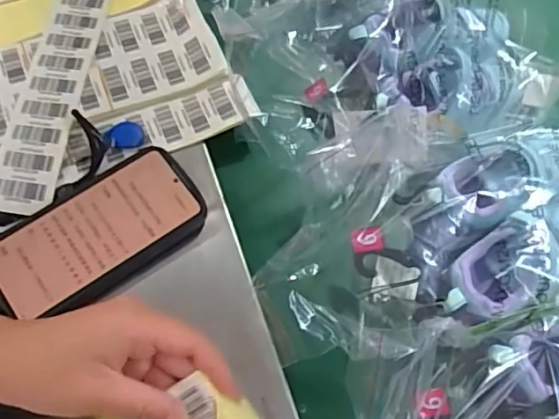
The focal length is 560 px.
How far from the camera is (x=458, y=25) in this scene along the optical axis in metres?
0.500

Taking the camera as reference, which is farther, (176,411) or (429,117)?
(429,117)

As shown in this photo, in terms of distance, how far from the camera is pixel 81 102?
0.488 m

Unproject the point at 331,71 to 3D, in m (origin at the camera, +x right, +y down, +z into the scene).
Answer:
(0.049, -0.129, 0.530)

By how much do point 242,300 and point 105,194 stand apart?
138 mm

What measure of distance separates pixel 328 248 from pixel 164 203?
5.34 inches

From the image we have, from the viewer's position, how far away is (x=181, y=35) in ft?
1.718

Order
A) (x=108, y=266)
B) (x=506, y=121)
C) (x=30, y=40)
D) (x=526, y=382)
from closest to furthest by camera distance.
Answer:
(x=526, y=382) → (x=108, y=266) → (x=506, y=121) → (x=30, y=40)

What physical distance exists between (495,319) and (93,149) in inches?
13.49

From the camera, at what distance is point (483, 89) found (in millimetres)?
484

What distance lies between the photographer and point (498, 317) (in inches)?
15.45

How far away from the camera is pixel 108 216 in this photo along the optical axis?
0.441m

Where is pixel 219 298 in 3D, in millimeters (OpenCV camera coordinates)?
(-46, 69, 433)

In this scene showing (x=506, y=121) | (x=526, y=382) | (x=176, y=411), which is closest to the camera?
(x=176, y=411)

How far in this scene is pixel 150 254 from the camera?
1.422 ft

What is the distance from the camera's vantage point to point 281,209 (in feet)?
1.589

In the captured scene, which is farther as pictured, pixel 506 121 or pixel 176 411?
pixel 506 121

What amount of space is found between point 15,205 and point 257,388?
0.236m

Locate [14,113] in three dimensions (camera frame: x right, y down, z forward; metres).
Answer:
(-0.221, -0.080, 0.477)

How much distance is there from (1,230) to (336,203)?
0.266 metres

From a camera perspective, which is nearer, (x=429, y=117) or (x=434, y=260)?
(x=434, y=260)

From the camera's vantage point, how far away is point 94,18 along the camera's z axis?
0.529 m

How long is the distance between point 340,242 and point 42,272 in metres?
0.230
